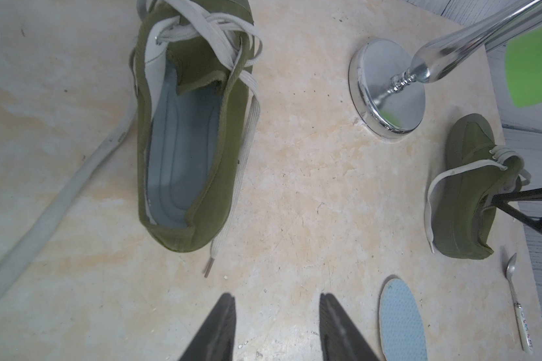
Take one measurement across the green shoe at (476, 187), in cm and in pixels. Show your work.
Physical size ≈ 18.4 cm
Endpoints: (451, 256), (494, 142)
Size in pixels = √((494 - 451)² + (256 - 142)²) = 122 px
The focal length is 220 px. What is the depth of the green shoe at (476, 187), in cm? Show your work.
Depth = focal length · physical size / size in pixels = 220 · 18.4 / 122 = 33.2 cm
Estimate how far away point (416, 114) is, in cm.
34.5
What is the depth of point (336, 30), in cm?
33.1
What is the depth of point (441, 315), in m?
0.337
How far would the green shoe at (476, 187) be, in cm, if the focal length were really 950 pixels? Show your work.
Depth = focal length · physical size / size in pixels = 950 · 18.4 / 122 = 143.3 cm
